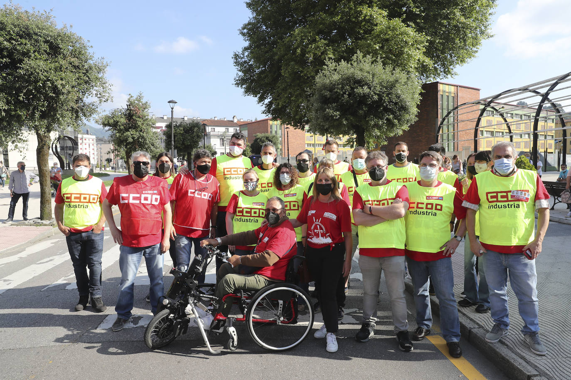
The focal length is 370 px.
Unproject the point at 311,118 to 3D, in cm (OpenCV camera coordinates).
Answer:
(129, -361, 1888)

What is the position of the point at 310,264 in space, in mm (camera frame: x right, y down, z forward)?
(272, 802, 4051)

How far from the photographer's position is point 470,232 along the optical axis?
3.74 metres

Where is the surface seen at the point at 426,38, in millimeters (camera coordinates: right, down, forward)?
(7158, -7685, 19000)

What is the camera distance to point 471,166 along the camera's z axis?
5227 millimetres

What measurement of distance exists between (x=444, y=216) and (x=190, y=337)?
9.76ft

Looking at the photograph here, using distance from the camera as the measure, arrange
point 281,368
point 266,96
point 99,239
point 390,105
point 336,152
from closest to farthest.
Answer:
point 281,368 → point 99,239 → point 336,152 → point 390,105 → point 266,96

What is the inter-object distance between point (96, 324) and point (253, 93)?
2080 centimetres

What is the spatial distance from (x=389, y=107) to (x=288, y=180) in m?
13.6

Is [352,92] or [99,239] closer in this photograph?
[99,239]

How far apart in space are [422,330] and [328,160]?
2222 mm

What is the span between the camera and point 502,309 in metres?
3.59

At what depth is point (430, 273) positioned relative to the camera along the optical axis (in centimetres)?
384

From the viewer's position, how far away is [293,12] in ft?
70.1

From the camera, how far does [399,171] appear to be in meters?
5.15

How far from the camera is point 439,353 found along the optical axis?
3582 millimetres

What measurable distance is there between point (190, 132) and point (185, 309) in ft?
176

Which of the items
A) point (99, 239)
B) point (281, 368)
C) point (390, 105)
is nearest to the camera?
point (281, 368)

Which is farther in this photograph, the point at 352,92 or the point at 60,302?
the point at 352,92

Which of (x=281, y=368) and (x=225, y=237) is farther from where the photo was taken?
(x=225, y=237)

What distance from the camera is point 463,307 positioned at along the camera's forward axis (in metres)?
4.43

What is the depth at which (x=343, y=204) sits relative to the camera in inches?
156

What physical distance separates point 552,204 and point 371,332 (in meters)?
12.8
